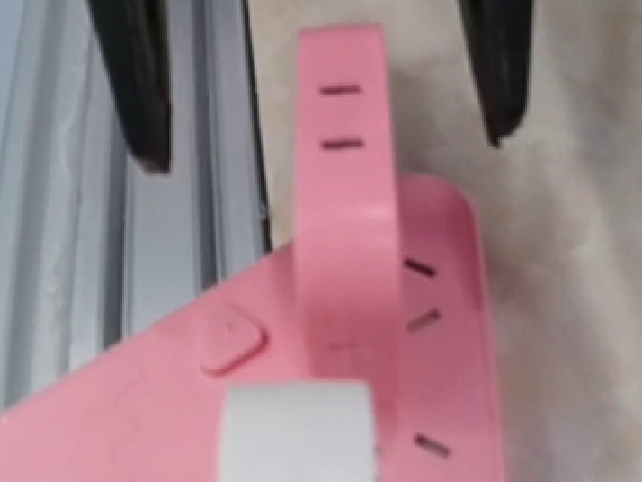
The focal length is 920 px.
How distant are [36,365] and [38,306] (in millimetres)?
20

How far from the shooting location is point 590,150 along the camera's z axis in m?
0.245

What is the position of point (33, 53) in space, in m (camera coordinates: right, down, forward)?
(-0.109, -0.071, 0.332)

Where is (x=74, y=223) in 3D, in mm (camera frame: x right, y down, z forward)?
(-76, -5, 279)

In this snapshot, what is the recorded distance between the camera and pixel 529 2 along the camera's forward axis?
6.13 inches

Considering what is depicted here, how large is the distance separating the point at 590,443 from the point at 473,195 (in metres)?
0.076

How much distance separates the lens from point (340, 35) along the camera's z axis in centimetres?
16.5

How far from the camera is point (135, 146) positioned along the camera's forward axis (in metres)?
0.160

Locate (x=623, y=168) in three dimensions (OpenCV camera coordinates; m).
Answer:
(0.081, -0.019, 0.239)

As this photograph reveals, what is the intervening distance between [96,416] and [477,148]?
13.0 cm

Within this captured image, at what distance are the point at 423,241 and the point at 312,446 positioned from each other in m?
0.116

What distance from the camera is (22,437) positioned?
0.605 feet

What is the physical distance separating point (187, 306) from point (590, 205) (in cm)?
10.8

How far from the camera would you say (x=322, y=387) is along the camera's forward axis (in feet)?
0.328

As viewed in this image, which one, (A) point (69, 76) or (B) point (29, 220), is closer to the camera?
(B) point (29, 220)

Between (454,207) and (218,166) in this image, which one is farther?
(218,166)

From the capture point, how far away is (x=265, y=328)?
0.638ft

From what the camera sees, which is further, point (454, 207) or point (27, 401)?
point (454, 207)

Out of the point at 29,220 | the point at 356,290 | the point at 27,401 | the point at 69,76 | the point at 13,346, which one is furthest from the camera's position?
the point at 69,76

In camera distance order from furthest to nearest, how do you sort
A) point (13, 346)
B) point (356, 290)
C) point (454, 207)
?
point (13, 346)
point (454, 207)
point (356, 290)

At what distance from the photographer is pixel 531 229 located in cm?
23.6

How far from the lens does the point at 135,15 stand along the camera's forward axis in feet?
0.513

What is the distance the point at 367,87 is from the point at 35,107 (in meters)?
0.194
